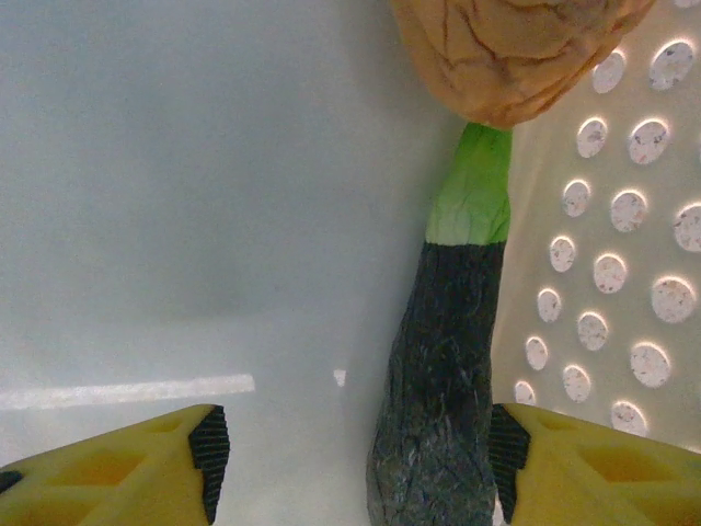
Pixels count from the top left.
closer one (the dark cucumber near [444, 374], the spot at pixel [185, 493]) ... the spot at pixel [185, 493]
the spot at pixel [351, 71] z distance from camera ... 10.2 centimetres
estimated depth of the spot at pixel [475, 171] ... 10.3 centimetres
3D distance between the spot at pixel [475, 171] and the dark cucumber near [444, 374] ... 5.1 centimetres
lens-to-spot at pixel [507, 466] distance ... 8.4 centimetres
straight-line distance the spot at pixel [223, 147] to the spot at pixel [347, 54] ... 3.6 centimetres
